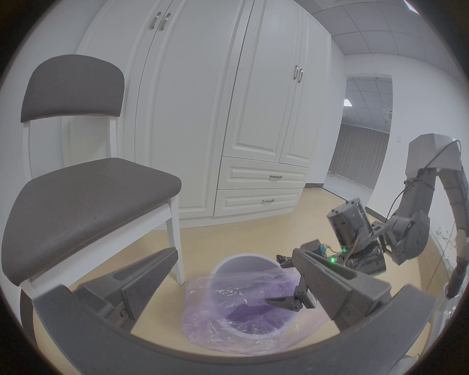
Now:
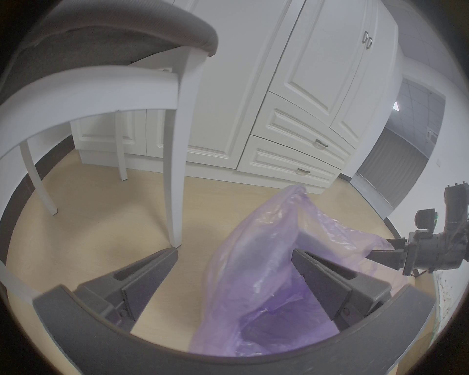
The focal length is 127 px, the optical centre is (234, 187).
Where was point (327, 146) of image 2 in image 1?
[281, 177]
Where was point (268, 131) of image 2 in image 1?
[229, 183]
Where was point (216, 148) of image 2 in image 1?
[195, 204]
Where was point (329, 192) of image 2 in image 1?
[301, 206]
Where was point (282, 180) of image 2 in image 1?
[253, 212]
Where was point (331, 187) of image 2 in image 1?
[303, 200]
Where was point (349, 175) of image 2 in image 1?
[320, 182]
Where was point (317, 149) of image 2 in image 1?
[274, 182]
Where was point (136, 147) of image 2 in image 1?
hidden
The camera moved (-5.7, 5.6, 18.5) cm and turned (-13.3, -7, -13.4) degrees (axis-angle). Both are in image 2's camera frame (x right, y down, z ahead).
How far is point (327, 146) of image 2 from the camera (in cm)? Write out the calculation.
Match in image 1: (281, 177)
Lens distortion: too large to triangulate
Depth ≈ 58.0 cm
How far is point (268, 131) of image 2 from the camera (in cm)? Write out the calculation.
Match in image 1: (229, 183)
Lens distortion: too large to triangulate
Depth ≈ 48.9 cm
